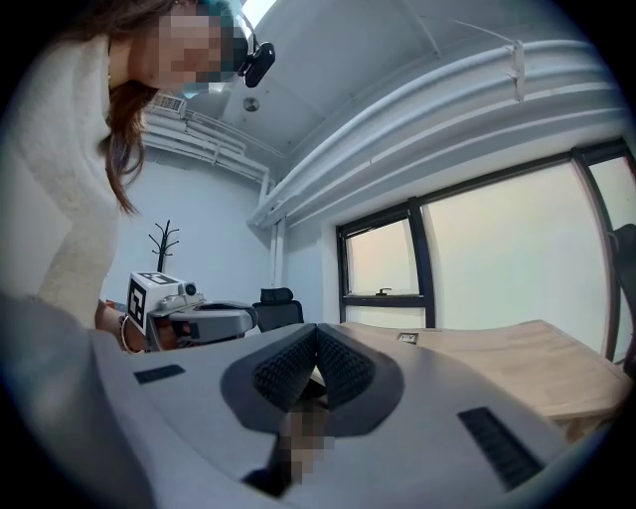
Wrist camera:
Tell me the distance from the viewpoint to the surface at column 287, row 282. In m, please. Round it. Just the number.
2.1
How much more distant from the viewpoint is the surface at column 248, row 220 than the surface at column 421, row 190? In m, please. Round it. Just the number.
1.1
distance camera the surface at column 225, row 290
In m, please. Round it. Just the number.
1.8
Say how far the surface at column 287, row 282 is from the surface at column 350, row 146. In m, please. Round it. Just the number.
1.8
